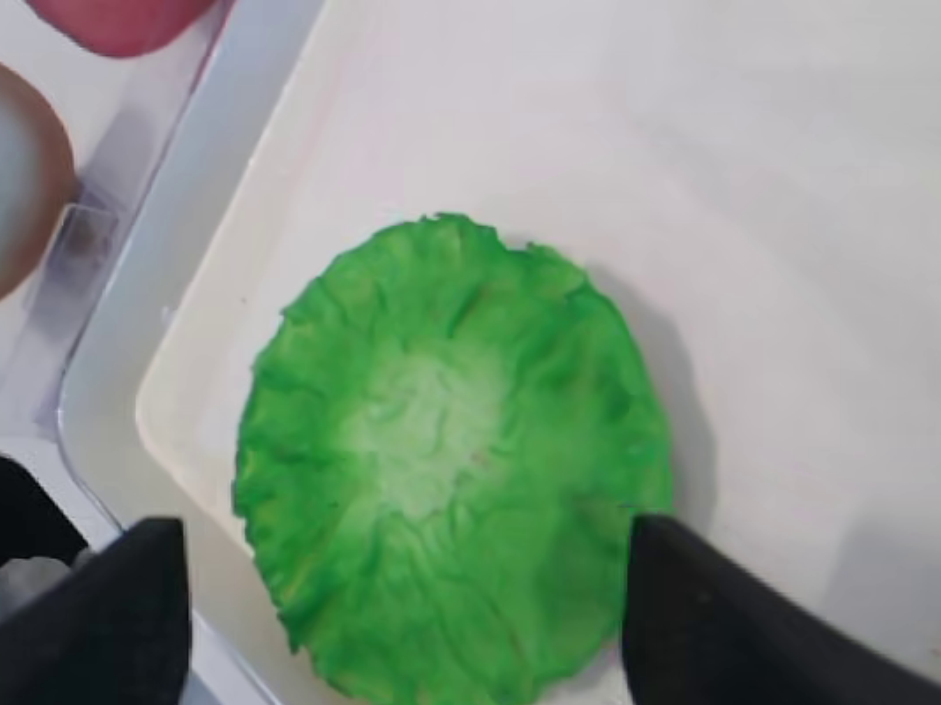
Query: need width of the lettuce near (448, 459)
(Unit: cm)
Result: ~11 centimeters
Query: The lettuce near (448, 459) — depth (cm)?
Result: ~20 centimeters
